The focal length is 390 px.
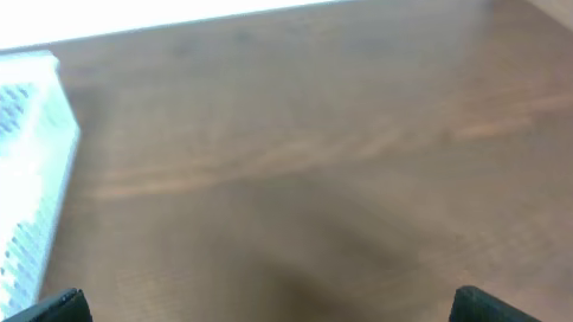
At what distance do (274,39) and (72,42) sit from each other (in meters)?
0.305

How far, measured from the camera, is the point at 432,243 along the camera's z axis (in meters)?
0.335

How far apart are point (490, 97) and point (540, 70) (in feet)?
0.319

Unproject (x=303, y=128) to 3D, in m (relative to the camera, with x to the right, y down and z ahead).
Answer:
(0.018, -0.036, 0.434)

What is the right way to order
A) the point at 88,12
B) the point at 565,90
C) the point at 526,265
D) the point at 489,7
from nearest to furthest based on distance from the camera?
the point at 526,265 → the point at 565,90 → the point at 88,12 → the point at 489,7

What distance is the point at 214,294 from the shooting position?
302 mm

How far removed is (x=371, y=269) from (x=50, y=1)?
0.557m

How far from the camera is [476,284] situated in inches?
12.17

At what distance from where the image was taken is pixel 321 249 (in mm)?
331

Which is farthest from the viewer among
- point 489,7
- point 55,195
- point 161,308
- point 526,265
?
point 489,7

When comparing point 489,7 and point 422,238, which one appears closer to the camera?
point 422,238

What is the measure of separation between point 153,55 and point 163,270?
0.342 meters

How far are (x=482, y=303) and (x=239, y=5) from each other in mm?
608

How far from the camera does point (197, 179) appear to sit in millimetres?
384

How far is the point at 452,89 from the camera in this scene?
1.579ft

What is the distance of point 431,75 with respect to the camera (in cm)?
50.3

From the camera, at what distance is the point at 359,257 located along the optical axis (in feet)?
1.069

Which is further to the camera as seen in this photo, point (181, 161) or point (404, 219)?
point (181, 161)

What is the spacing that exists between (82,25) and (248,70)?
276mm

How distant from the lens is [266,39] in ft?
1.849

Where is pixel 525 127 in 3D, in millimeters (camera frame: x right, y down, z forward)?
(260, -36, 436)

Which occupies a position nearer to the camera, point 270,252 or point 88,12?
point 270,252

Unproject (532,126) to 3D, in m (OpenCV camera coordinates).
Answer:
(0.268, -0.038, 0.437)
